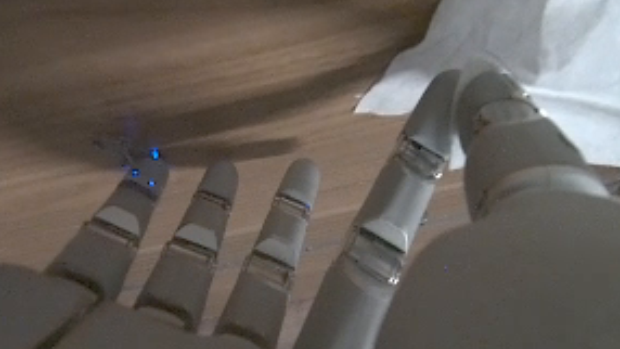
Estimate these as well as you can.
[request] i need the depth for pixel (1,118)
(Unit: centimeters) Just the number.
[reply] 12.8
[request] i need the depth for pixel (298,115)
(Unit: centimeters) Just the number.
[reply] 16.6
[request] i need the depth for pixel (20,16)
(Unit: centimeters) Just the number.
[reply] 10.2
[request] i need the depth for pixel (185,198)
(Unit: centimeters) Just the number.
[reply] 20.2
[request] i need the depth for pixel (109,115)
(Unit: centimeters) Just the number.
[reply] 14.0
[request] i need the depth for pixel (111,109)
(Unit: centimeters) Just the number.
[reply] 13.7
